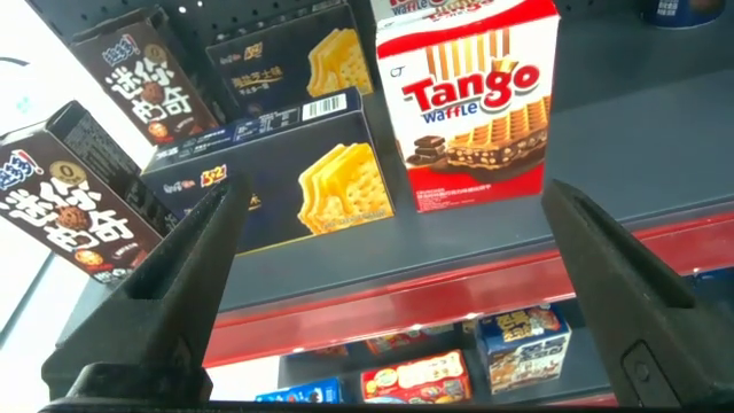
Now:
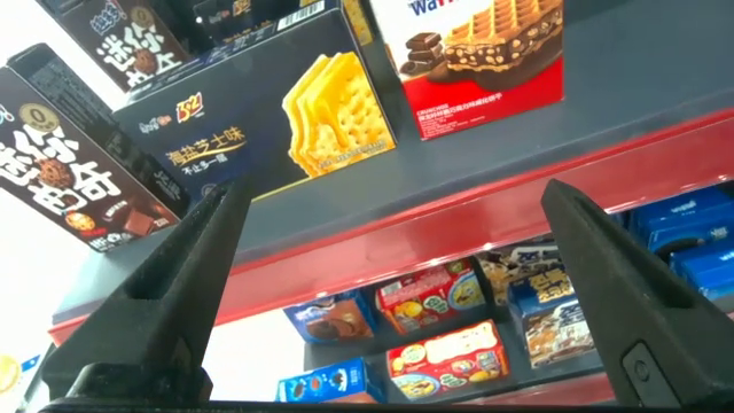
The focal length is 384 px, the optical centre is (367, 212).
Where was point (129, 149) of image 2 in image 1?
[144, 197]
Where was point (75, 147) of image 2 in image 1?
[97, 198]
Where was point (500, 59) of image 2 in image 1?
[493, 160]
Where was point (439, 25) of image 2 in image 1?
[445, 131]
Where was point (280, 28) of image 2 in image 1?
[305, 117]
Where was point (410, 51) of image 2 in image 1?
[417, 147]
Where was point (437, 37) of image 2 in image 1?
[441, 139]
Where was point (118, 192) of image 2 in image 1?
[131, 235]
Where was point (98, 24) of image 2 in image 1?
[110, 56]
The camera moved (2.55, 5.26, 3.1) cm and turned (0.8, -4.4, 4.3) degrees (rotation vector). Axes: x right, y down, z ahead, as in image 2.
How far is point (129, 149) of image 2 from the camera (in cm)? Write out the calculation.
Match in image 1: (144, 197)
Lens distortion: small
Corrected for the turn = (144, 197) rotated by (-0.8, 4.4, -4.3) degrees = (182, 218)
Shift in y = 218 − 149 = 69 px
Pixels from centre = 218 − 212 = 6 px
Depth = (focal length × move down − pixels from centre × move ahead) ÷ shift = (384 × 5.26 − 6 × 3.1) ÷ 69 = (2019.84 − 18.6) ÷ 69 = 2001.24 ÷ 69 = 29.0 cm
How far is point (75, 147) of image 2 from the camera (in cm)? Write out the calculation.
Match in image 1: (97, 198)
Lens distortion: small
Corrected for the turn = (97, 198) rotated by (-0.8, 4.4, -4.3) degrees = (139, 222)
Shift in y = 222 − 147 = 75 px
Pixels from centre = 222 − 212 = 10 px
Depth = (focal length × move down − pixels from centre × move ahead) ÷ shift = (384 × 5.26 − 10 × 3.1) ÷ 75 = (2019.84 − 31) ÷ 75 = 1988.84 ÷ 75 = 26.5 cm
